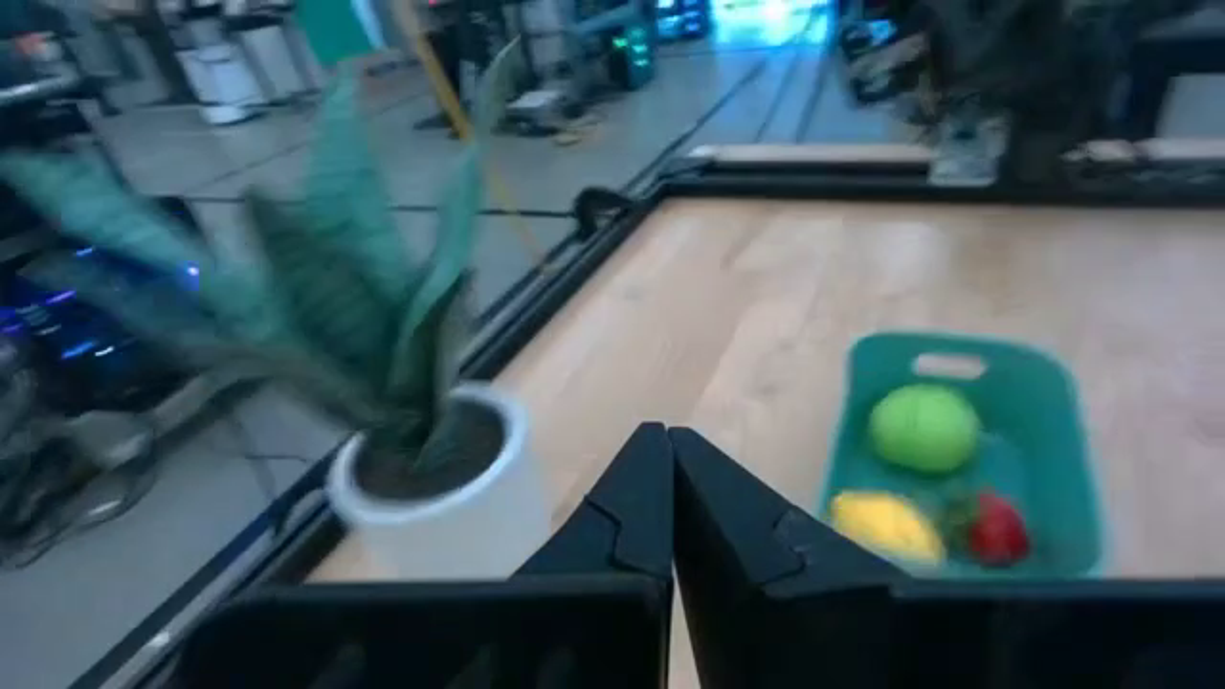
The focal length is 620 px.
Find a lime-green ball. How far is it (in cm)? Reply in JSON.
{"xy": [925, 420], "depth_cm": 31.1}
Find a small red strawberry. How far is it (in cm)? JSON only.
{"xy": [984, 519], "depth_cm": 27.8}
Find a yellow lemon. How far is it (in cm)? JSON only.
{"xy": [877, 519], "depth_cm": 26.6}
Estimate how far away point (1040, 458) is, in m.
0.311
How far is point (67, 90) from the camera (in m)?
1.673
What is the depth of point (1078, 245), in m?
0.497
